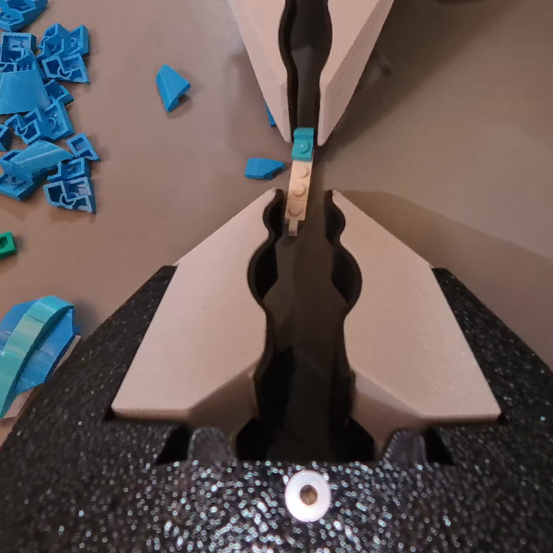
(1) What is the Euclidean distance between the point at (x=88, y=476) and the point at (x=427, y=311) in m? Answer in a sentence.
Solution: The straight-line distance between the point at (x=88, y=476) and the point at (x=427, y=311) is 0.067m.
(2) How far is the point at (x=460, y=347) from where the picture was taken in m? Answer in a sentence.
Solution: In this image, the depth of the point at (x=460, y=347) is roughly 0.074m.
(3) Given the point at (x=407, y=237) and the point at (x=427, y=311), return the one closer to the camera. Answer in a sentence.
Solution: The nearer to the camera, of the point at (x=407, y=237) and the point at (x=427, y=311), is the point at (x=427, y=311).
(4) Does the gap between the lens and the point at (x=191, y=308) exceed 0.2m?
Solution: no
